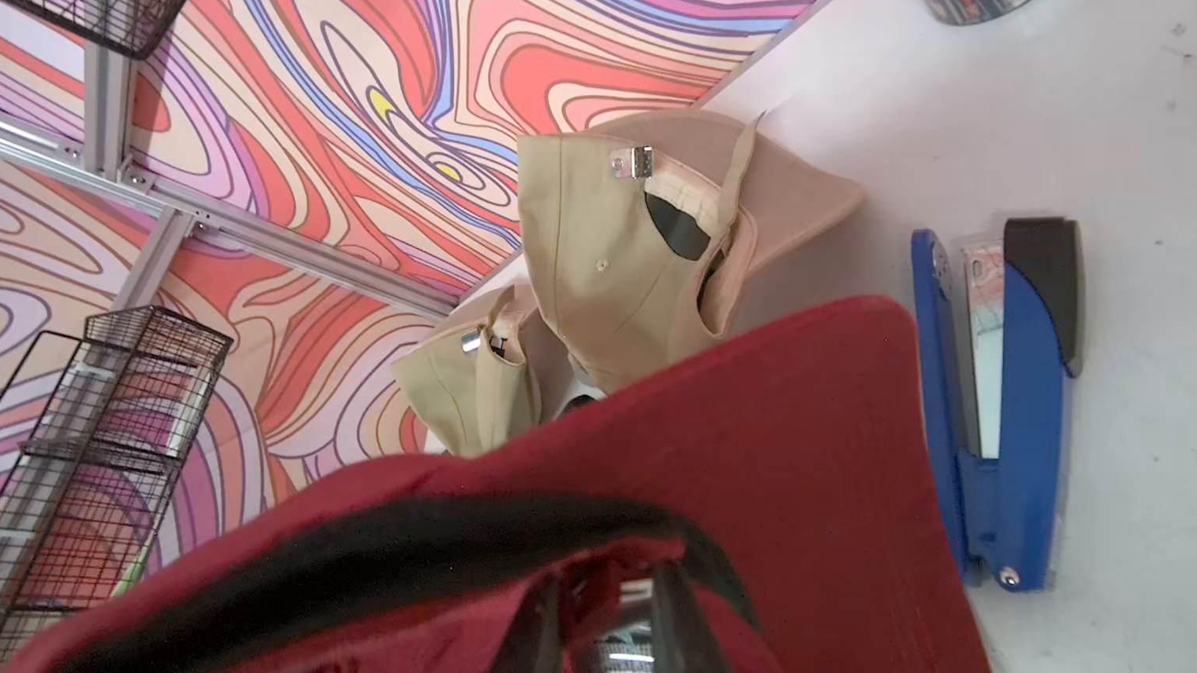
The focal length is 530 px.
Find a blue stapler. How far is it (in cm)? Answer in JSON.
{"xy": [996, 488], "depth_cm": 21.6}
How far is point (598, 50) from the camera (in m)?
0.516
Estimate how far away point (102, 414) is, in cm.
55.1
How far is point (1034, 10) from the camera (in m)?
0.297
